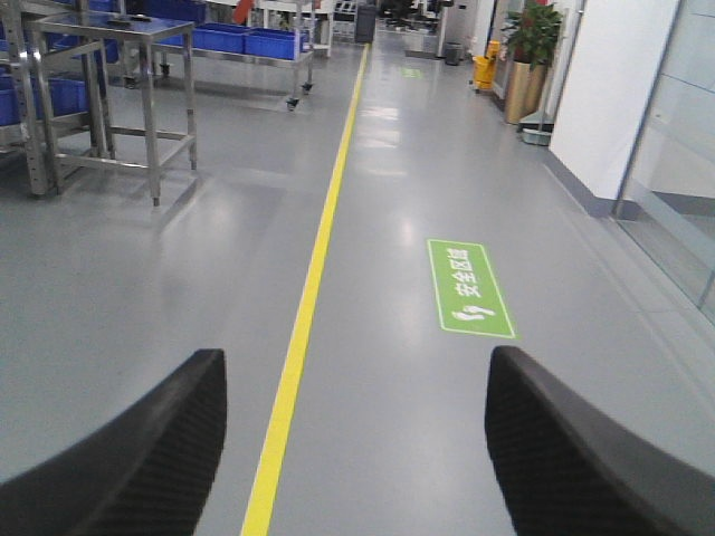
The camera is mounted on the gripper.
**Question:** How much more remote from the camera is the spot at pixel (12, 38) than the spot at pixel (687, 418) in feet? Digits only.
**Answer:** 1.7

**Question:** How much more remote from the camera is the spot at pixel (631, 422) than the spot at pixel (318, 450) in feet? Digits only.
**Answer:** 0.8

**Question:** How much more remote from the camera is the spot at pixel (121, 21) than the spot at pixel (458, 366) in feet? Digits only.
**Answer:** 2.5

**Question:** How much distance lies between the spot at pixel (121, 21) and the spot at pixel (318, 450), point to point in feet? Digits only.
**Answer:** 7.1

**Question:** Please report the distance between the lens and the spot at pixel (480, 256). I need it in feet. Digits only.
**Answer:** 8.4

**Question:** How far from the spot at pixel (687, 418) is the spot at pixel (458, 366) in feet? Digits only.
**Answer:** 2.3

